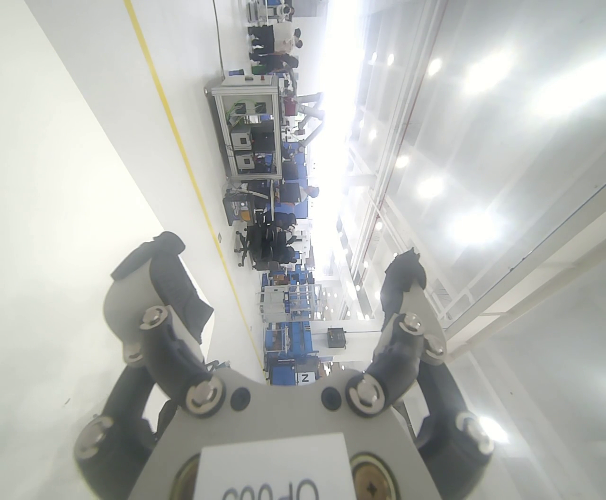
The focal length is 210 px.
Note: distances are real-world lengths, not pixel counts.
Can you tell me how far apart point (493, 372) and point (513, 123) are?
4.44m

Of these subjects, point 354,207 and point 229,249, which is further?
point 354,207

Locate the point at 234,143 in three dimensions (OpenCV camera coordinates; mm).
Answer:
(-830, -1535, 3080)

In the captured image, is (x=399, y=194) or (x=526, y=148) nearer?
(x=526, y=148)

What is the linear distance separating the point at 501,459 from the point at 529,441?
736 millimetres

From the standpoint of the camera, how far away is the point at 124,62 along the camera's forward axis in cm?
139.0

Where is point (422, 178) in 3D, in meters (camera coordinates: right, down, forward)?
(3.209, -1.725, 5.190)

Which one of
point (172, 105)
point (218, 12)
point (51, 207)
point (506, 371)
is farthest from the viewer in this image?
point (506, 371)

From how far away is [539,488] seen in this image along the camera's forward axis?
10.874 feet

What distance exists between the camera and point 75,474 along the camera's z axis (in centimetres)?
32.2

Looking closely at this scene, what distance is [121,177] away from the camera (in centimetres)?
42.1

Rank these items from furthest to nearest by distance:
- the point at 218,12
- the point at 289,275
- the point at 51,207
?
1. the point at 289,275
2. the point at 218,12
3. the point at 51,207

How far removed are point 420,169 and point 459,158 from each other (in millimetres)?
961

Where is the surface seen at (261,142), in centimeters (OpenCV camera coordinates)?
(-48.7, -172.3, 343.9)

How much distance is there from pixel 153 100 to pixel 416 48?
5.84 metres

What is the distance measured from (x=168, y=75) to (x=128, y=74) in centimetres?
57.0

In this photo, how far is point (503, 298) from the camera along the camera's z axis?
3.73m

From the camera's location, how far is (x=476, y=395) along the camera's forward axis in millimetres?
4283

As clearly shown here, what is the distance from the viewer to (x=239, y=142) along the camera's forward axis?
122.16 inches

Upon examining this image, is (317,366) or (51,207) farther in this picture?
(317,366)

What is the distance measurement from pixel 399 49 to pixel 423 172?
3120 millimetres

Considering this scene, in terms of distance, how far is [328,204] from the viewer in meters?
6.89

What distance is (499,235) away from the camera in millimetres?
3786
